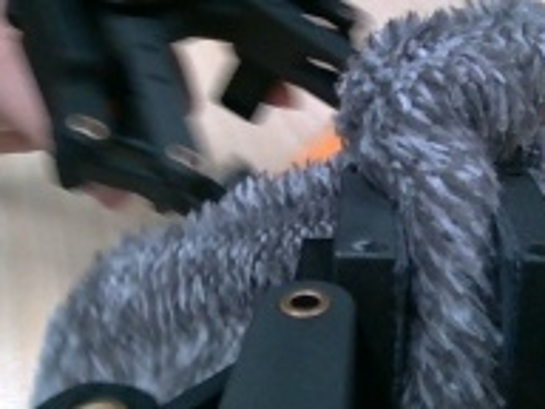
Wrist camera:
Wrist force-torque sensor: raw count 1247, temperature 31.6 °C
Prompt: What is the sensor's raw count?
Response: 1247

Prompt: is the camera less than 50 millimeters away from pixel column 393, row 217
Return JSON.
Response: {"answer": false}

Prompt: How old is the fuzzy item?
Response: Can't tell from the photo.

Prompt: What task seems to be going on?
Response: Gripping or handling something soft and fluffy.

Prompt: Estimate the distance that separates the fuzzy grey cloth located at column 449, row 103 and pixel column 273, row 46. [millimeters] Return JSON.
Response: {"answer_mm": 120}

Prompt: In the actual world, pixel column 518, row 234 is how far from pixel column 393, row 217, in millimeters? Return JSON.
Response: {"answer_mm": 16}

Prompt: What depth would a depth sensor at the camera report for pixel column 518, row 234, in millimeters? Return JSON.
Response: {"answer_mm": 74}

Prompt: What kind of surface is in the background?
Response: It is a pale, light-brown surface that looks like wood.

